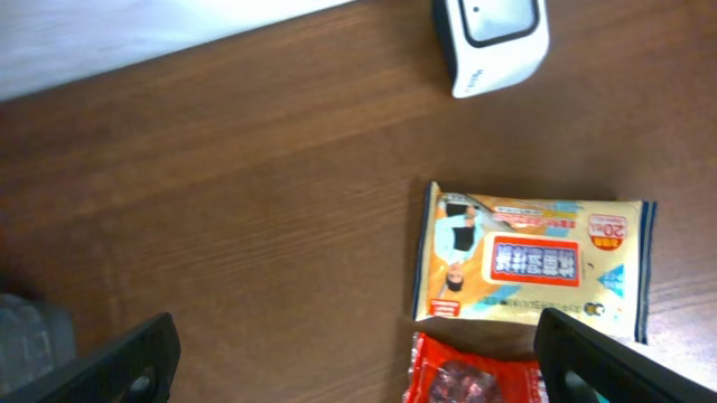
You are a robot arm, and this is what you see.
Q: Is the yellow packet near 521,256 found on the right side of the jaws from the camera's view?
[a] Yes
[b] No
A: a
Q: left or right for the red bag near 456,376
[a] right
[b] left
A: a
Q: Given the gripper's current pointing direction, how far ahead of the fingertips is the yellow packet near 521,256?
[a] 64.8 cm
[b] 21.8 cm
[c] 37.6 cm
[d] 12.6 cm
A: b
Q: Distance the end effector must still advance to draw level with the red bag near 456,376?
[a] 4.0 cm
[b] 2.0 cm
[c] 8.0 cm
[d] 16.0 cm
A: d
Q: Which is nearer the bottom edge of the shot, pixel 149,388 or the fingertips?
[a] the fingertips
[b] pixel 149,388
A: b
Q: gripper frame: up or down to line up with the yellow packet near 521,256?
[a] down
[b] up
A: a
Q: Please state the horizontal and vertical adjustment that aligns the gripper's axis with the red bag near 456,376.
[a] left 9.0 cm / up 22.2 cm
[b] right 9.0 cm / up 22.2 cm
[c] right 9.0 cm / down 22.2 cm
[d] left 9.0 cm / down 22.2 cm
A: c
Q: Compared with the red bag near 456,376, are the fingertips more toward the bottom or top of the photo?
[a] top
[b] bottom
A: a
